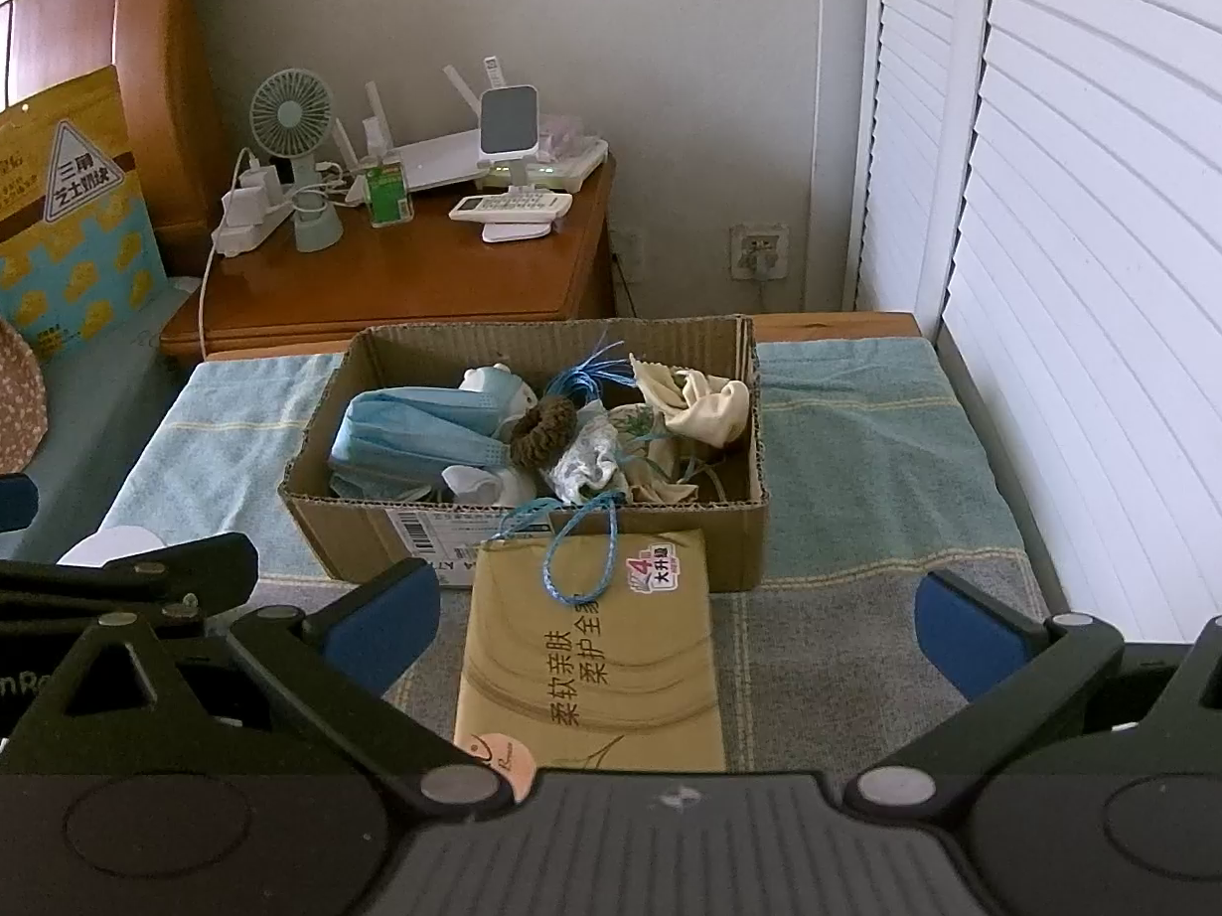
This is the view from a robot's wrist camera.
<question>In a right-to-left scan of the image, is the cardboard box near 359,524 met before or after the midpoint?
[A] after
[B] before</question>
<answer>A</answer>
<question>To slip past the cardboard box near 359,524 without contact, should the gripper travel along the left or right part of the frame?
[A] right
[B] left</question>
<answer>A</answer>
